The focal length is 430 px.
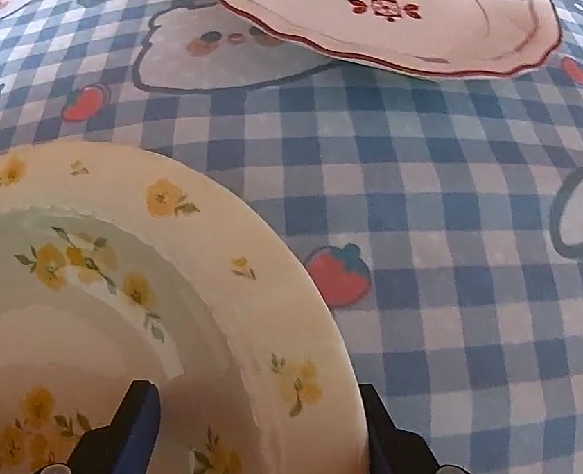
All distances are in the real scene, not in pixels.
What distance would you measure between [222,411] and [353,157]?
0.107m

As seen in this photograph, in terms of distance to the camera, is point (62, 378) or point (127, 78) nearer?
point (62, 378)

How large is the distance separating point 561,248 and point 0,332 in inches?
8.56

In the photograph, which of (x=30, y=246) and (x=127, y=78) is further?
(x=127, y=78)

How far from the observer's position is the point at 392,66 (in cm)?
14.1

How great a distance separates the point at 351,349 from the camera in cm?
13.3

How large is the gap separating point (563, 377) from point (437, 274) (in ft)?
0.207

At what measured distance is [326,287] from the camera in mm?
142

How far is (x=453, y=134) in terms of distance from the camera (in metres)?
0.171

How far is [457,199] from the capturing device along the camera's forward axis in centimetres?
15.7

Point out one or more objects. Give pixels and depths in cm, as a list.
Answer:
- checked tablecloth (462, 198): 15.7 cm

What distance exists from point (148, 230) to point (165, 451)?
0.213 feet

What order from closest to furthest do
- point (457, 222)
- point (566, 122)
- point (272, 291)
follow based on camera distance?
point (272, 291) < point (457, 222) < point (566, 122)

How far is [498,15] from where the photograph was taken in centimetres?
18.8

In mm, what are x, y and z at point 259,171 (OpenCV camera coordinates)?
(-12, -25, 162)

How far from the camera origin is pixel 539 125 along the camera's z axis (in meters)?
0.175

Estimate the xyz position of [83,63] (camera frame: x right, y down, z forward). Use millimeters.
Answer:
(-108, -97, 197)

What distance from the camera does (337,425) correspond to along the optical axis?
3.61 inches
